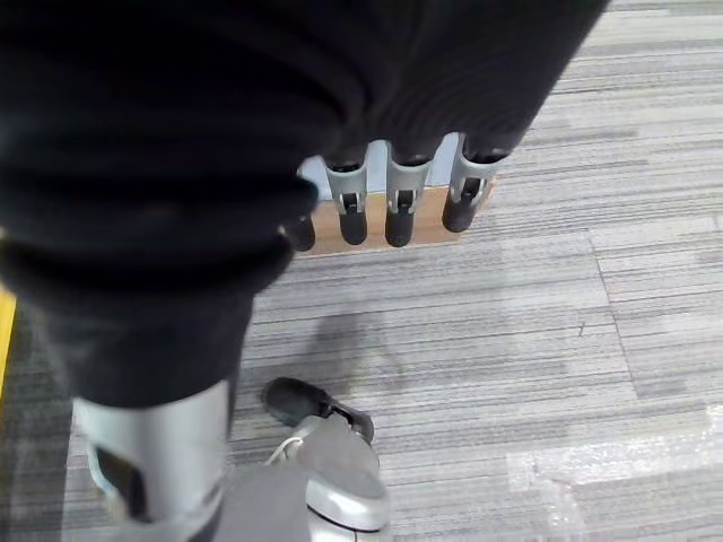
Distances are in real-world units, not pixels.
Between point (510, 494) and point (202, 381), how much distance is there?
23.35 inches

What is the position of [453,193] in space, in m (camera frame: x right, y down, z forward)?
(0.051, -0.045, 0.169)

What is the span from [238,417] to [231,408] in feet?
1.73

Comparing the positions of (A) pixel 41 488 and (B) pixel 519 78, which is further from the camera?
(A) pixel 41 488

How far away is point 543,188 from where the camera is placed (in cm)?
62.8

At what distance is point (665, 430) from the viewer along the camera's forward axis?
52.6 cm

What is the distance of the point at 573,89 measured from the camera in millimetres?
668

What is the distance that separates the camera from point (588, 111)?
0.66 meters

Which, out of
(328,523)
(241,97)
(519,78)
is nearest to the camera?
(241,97)

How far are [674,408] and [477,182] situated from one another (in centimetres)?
61.8

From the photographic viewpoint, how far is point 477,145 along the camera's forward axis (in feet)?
0.36

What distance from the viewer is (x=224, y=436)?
0.09m

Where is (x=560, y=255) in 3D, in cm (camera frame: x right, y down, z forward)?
(36.0, -5.5, 59.8)

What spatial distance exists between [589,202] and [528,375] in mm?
317

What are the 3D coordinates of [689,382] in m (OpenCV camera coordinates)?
(0.522, 0.141, 0.539)

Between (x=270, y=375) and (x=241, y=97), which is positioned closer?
(x=241, y=97)

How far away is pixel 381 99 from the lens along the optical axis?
0.08m

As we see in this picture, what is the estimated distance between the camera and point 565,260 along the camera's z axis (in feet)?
1.95

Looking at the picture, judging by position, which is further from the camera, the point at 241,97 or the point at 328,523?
the point at 328,523

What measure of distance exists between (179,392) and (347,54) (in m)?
0.07

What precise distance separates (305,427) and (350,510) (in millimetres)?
95

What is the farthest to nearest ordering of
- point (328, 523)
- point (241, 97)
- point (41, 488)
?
1. point (41, 488)
2. point (328, 523)
3. point (241, 97)

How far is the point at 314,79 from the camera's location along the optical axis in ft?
0.19
